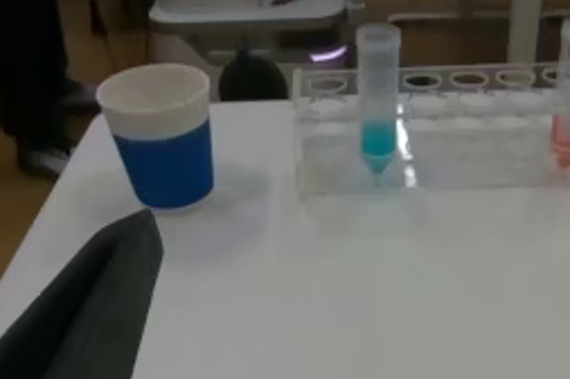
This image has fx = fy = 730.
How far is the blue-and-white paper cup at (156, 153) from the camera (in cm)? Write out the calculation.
Real size ≈ 10.2 cm
Endpoints: (152, 66), (159, 206)
Size in pixels = sqrt((159 - 152)^2 + (206 - 66)^2) = 140 px
Distance = focal length * real size / size in pixels = 730 * 10.2 / 140 = 53.2 cm
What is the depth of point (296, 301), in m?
0.47
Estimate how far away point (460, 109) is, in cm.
58.2
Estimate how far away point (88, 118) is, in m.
2.23
